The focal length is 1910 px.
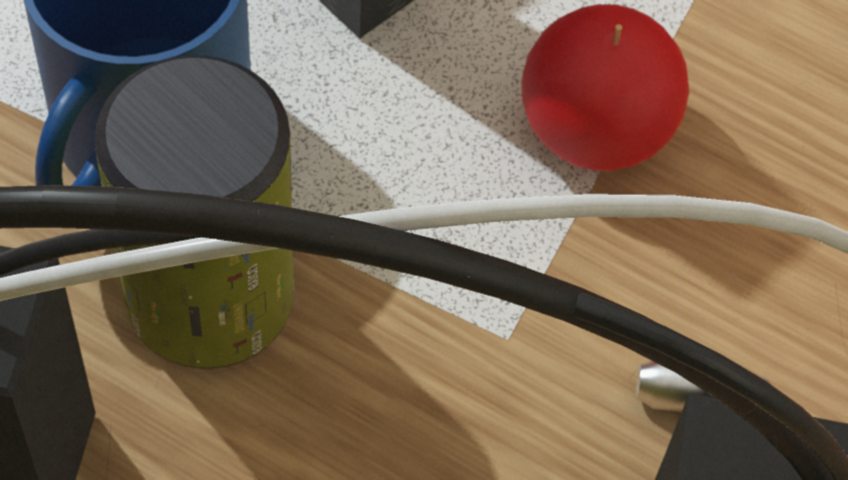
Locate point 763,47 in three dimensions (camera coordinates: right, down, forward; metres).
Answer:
(0.146, -0.083, 0.826)

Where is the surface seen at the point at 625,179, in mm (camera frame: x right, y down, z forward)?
(83, -25, 789)

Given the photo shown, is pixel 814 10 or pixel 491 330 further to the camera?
pixel 814 10

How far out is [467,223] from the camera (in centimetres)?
42.9

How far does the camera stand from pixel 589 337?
752 millimetres

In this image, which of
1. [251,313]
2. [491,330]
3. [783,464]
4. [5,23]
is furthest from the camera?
[5,23]

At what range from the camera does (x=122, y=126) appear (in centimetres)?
64.6

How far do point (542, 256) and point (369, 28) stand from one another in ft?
0.423

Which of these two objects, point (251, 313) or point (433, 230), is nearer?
point (251, 313)

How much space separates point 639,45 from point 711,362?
310 millimetres

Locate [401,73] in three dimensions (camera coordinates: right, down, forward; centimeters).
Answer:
(-1.0, -7.0, 80.9)

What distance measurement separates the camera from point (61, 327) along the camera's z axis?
64.1 centimetres

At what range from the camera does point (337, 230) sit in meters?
0.415

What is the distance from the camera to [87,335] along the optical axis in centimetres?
74.2

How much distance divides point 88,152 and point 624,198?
356 millimetres

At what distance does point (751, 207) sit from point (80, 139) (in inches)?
14.07

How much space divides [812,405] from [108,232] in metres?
0.320

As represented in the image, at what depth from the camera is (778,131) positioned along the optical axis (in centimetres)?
80.5

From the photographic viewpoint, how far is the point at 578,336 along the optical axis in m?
0.752

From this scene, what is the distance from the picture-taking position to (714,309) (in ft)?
2.497

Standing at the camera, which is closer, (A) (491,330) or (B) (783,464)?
(B) (783,464)

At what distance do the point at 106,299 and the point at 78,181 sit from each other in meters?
0.048

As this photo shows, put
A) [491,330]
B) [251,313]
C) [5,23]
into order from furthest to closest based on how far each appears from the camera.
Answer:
[5,23] → [491,330] → [251,313]
